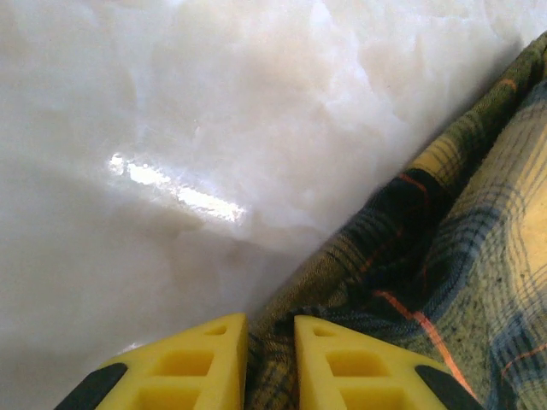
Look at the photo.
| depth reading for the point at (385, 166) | 0.13 m |
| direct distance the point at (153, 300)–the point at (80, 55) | 0.06 m |
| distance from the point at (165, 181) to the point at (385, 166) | 0.09 m |
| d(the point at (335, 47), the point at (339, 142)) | 0.03 m |
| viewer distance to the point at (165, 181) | 0.09 m |
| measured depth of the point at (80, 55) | 0.07 m |
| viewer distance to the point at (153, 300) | 0.09 m |
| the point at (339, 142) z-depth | 0.12 m |
